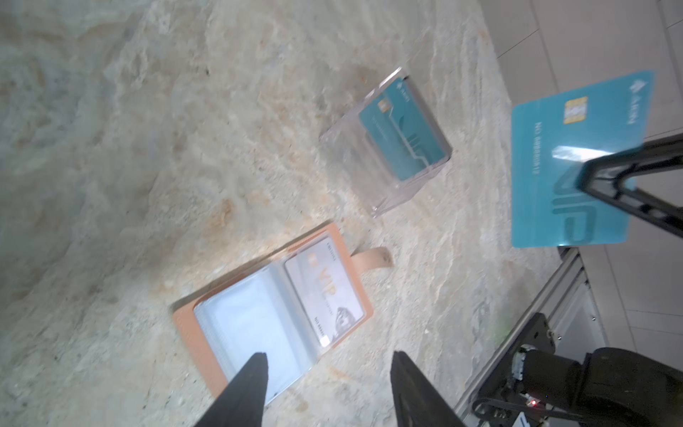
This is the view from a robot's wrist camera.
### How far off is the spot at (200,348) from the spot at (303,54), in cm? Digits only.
27.8

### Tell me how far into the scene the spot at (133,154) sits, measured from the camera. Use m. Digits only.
0.178

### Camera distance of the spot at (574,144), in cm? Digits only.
14.7

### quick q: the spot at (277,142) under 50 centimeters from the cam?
yes

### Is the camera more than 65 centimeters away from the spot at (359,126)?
no

